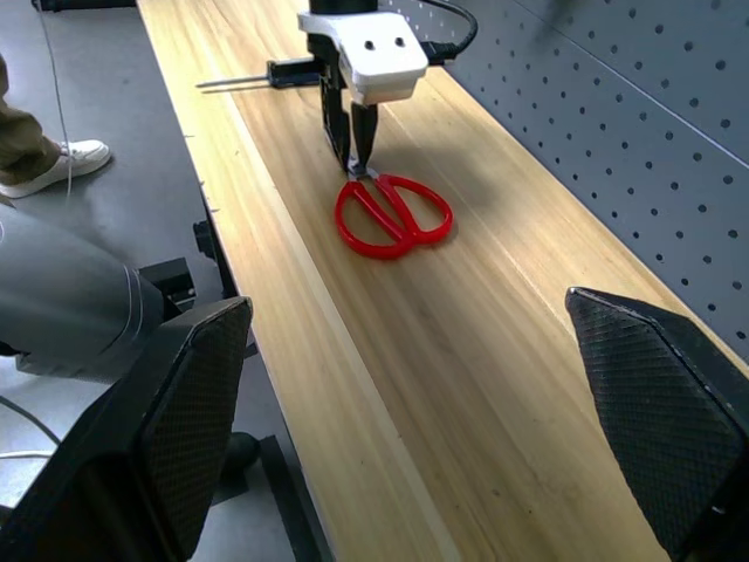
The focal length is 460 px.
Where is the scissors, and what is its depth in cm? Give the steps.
Location: (406, 234)
Opposite edges: (335, 203), (449, 234)
Size in pixels = sqrt((449 - 335)^2 + (234 - 203)^2) = 118 px
Real size: about 8.8 cm
Depth = focal length * real size / size in pixels = 460 * 8.8 / 118 = 34.3 cm
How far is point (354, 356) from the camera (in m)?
0.28
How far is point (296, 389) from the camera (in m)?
0.26
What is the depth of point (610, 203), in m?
0.37
